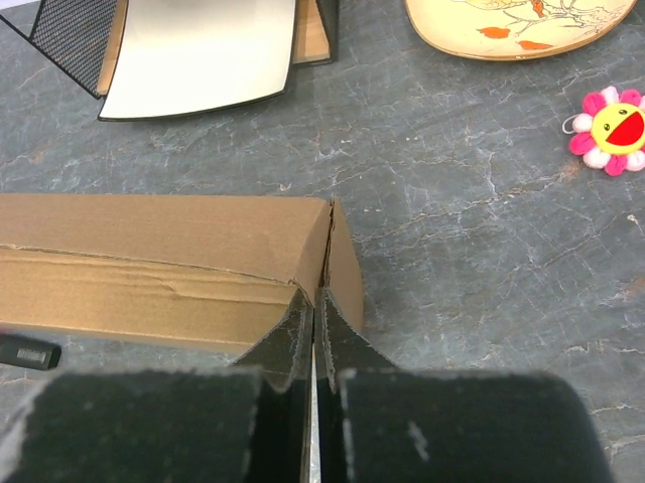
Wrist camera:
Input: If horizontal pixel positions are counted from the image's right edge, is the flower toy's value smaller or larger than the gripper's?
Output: Smaller
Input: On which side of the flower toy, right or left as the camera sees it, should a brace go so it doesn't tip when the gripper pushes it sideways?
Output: Right
